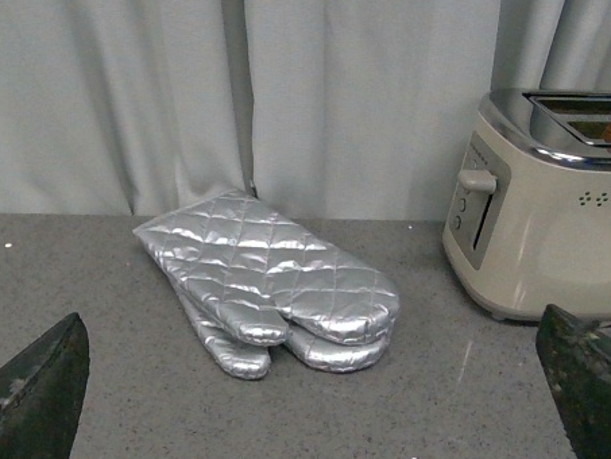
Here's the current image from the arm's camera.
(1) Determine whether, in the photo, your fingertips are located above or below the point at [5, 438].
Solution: In the photo, the fingertips are above the point at [5, 438].
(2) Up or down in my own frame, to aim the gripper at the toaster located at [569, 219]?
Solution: To aim directly at the toaster located at [569, 219], the end effector must shift, in its own frame, down.
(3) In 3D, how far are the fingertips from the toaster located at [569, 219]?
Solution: The gap between the jaw tips and the toaster located at [569, 219] is about 424 millimetres.
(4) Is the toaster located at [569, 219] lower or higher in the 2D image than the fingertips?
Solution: The toaster located at [569, 219] is higher in the 2D image.
